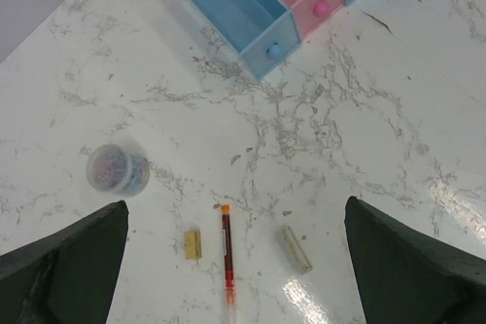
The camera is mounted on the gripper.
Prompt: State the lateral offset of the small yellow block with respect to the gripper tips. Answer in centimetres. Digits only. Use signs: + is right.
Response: -5.2

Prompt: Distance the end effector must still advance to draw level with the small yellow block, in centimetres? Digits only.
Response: 13.5

